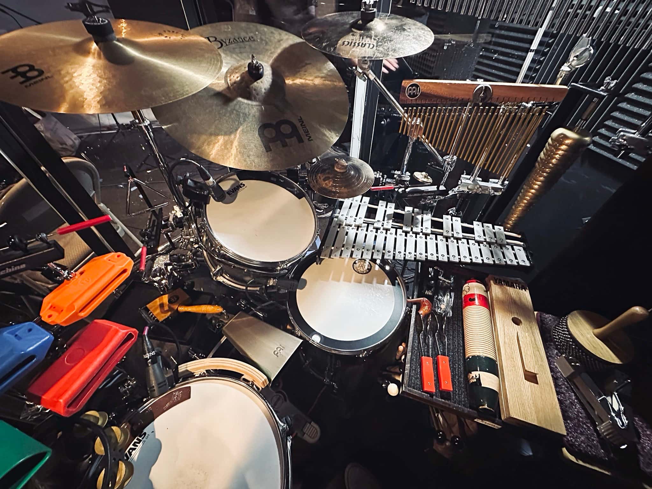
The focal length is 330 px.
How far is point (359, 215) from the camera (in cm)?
93.0
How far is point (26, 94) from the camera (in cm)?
50.7
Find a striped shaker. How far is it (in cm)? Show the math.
Location: (480, 347)
Endpoints: (472, 279), (486, 411)
Size in the image = sqrt((486 - 472)^2 + (411 - 279)^2) = 133 px
Real size ≈ 29.3 cm
Distance from the camera = focal length * real size / size in the image = 330 * 29.3 / 133 = 72.7 cm
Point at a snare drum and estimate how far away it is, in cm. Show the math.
Location: (257, 227)
Endpoints: (214, 277), (296, 184)
Size in the image = sqrt((296 - 214)^2 + (277 - 184)^2) = 124 px
Real size ≈ 29.8 cm
Distance from the camera = focal length * real size / size in the image = 330 * 29.8 / 124 = 79.3 cm
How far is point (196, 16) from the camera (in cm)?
108.2
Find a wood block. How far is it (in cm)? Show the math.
Location: (521, 358)
Endpoints: (502, 278), (540, 426)
Size in the image = sqrt((540 - 502)^2 + (426 - 278)^2) = 153 px
Real size ≈ 33.2 cm
Distance from the camera = focal length * real size / size in the image = 330 * 33.2 / 153 = 71.6 cm
